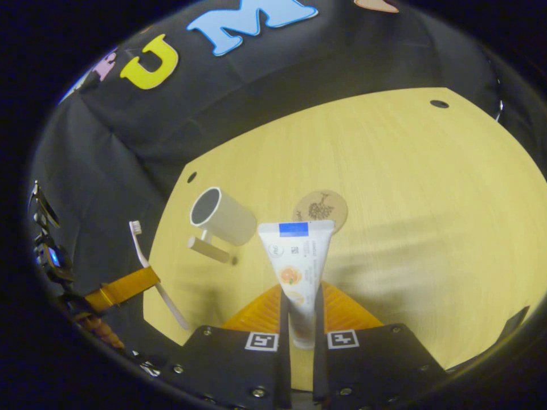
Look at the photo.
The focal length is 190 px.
toothpaste position in the image - (295,267)
depth order pixel (424,304) vs pixel (338,175) - farther - pixel (338,175)
coaster position in the image - (320,210)
depth at pixel (423,282) - 154 millimetres
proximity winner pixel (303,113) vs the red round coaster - no red round coaster in view
